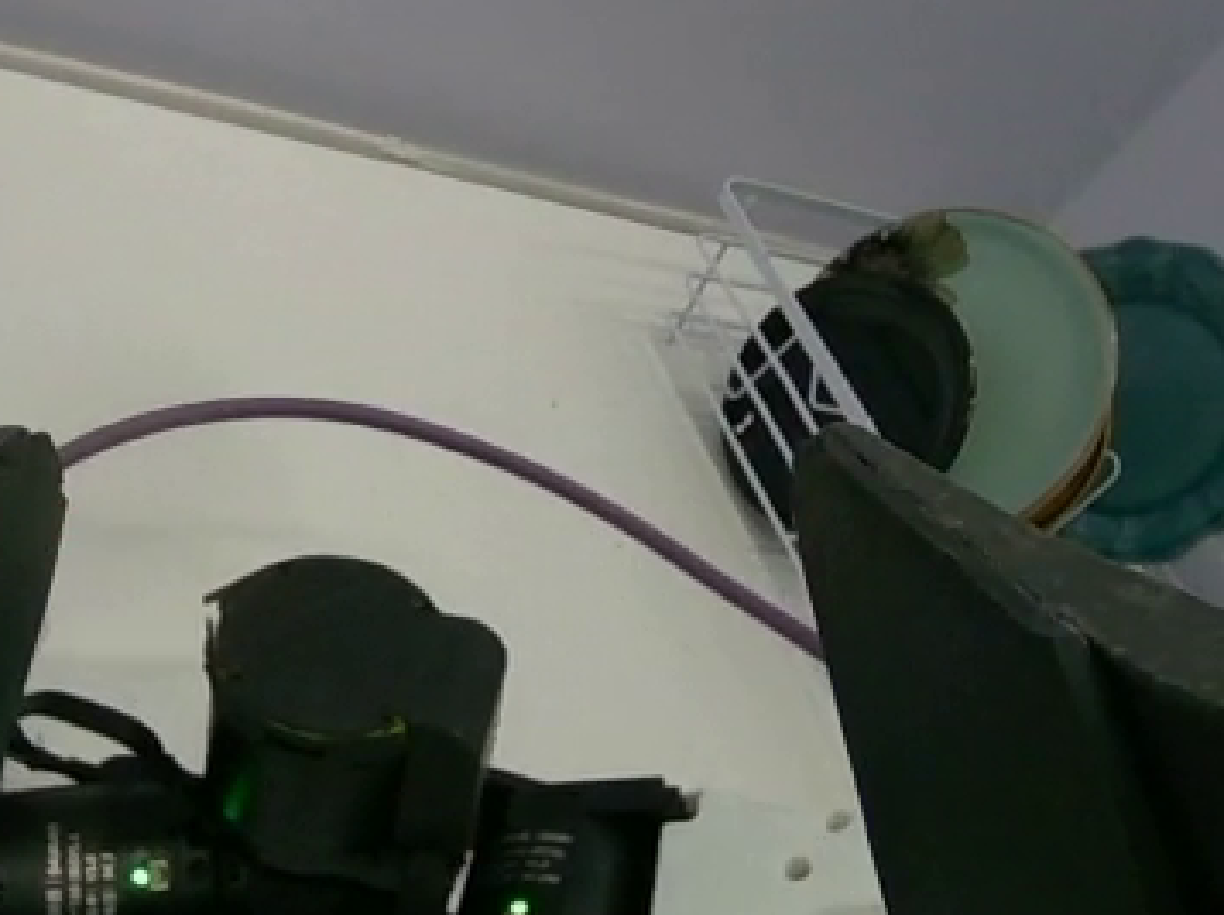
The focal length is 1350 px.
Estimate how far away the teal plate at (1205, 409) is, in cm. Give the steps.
Actual size ≈ 18.3 cm
Opposite edges: (1174, 557), (1197, 249)
Size in the image = √((1197 − 1174)² + (557 − 249)²) = 309 px
Distance from the camera = focal length × actual size ÷ size in the image = 1350 × 18.3 ÷ 309 = 80.0 cm
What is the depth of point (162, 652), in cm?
50.8
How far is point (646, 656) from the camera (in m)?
0.625
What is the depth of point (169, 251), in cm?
67.6
